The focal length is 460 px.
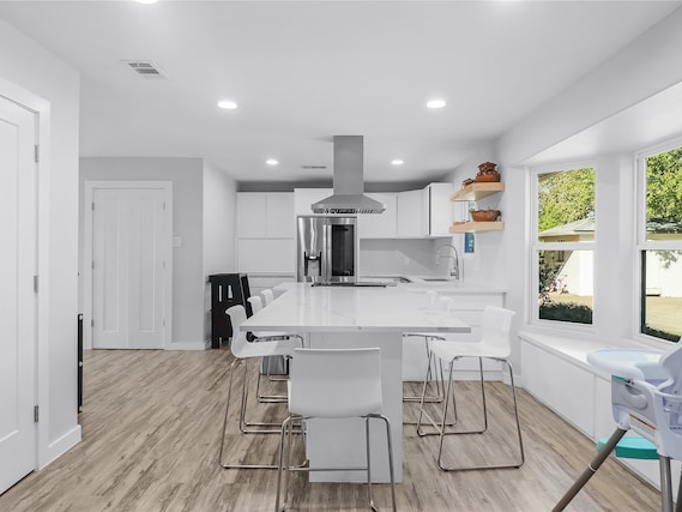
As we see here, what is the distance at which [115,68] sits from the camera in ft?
9.96

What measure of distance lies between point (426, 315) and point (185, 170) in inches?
175

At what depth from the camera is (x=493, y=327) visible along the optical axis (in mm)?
3019

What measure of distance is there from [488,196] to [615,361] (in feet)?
12.0

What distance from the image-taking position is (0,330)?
2.35 m

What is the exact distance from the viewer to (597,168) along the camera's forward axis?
12.4ft

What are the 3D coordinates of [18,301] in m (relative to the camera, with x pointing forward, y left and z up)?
(2.48, 1.76, -0.25)

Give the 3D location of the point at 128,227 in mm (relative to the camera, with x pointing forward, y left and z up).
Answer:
(5910, 2754, 374)

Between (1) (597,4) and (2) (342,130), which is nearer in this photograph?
(1) (597,4)

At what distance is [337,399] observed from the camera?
1.99 m

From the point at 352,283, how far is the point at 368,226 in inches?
96.7

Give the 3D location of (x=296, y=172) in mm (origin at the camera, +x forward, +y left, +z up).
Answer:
(6866, 669, 1265)

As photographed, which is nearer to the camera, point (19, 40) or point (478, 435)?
point (19, 40)

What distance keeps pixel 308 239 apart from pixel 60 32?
4.70 metres

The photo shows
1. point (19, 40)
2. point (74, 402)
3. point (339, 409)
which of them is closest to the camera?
point (339, 409)

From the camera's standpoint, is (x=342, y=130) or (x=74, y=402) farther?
(x=342, y=130)

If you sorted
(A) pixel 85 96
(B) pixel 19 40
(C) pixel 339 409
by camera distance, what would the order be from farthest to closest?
(A) pixel 85 96 > (B) pixel 19 40 > (C) pixel 339 409

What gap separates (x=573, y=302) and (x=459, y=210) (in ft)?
7.76

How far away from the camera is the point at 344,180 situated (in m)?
4.82

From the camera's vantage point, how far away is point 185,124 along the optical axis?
435 cm

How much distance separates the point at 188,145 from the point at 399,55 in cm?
324

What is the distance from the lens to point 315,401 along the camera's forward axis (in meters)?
1.99

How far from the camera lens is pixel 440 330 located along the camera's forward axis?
220 cm
